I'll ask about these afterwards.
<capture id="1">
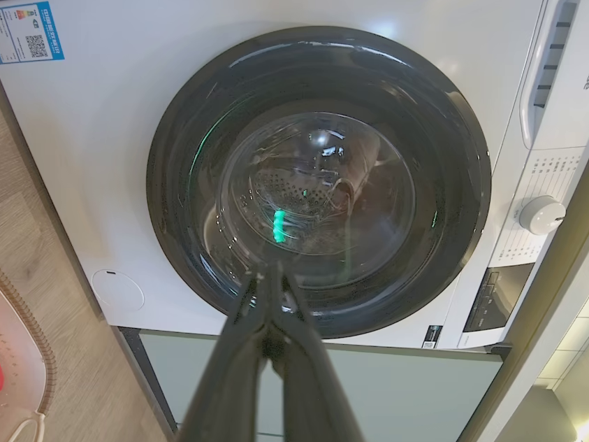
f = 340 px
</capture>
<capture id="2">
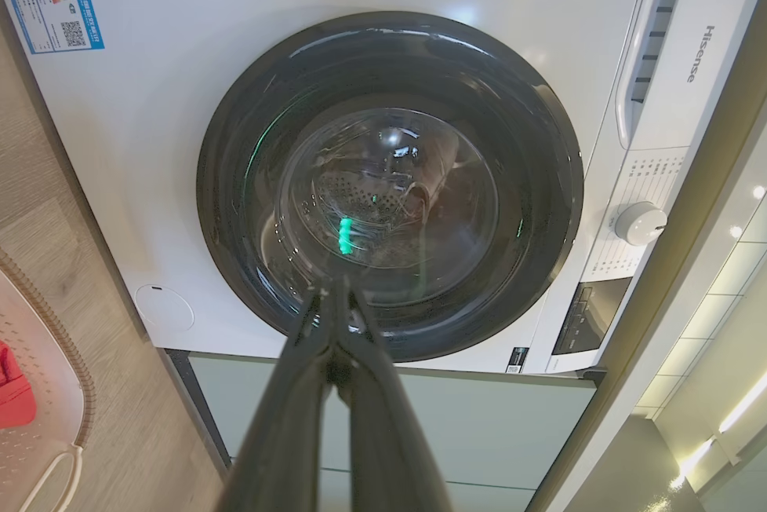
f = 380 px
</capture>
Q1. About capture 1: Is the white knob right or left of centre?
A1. right

